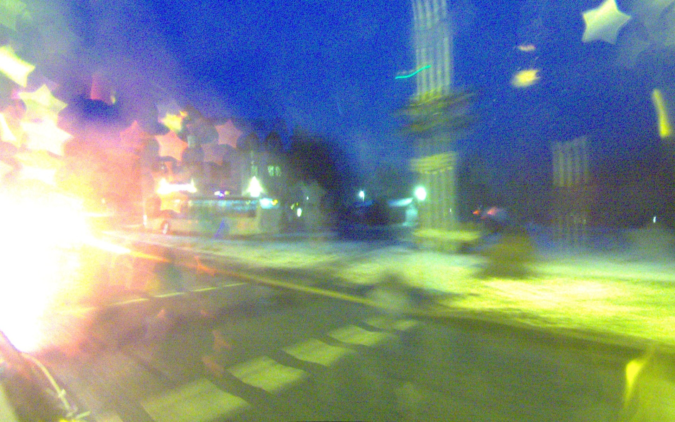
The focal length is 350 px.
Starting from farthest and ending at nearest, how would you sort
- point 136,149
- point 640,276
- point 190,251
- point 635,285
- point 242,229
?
1. point 136,149
2. point 242,229
3. point 190,251
4. point 640,276
5. point 635,285

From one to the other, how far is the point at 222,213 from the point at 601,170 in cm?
2717

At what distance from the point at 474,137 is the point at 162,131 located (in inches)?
1843

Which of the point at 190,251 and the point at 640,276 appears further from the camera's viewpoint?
the point at 190,251

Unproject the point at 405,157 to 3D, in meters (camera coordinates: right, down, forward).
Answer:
(1.28, -0.90, 6.18)

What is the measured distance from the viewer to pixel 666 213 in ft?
168

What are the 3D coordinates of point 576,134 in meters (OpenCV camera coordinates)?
(4.81, -1.44, 6.90)

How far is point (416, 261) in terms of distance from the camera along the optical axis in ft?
36.6

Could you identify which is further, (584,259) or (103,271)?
(584,259)

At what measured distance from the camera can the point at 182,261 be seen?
424 inches

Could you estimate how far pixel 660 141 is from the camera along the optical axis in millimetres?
18189

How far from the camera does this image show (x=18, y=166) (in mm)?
71375

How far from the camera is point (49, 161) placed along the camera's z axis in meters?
74.3

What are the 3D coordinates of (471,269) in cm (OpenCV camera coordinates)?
(378, 157, 949)

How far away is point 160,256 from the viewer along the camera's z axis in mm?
11995

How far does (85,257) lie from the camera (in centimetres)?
1195

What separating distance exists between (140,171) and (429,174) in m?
46.0

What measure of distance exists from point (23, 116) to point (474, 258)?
92083 mm

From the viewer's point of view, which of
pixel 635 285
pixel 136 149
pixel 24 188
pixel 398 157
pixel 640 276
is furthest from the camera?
pixel 24 188

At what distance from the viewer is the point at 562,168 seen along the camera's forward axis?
283 inches

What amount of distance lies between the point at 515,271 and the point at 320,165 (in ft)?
78.5

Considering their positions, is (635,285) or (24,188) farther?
(24,188)

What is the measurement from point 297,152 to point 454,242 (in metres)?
18.1
